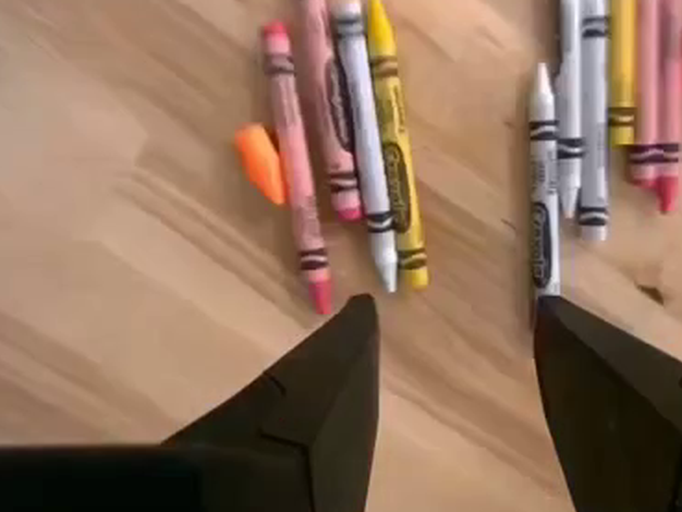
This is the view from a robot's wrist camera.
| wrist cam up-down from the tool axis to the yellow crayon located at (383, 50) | Up by 39 mm |
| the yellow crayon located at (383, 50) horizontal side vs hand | Left |
